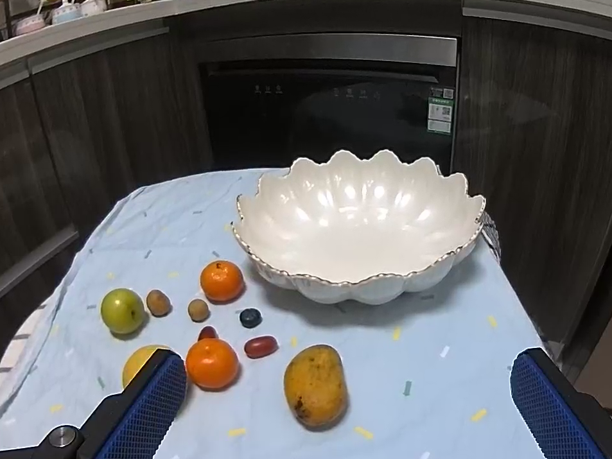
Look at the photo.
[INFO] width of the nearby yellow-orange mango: 4.7 cm
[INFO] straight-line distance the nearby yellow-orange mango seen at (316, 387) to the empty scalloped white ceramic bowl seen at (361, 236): 24.7 cm
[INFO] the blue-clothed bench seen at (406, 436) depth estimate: 27.0 cm
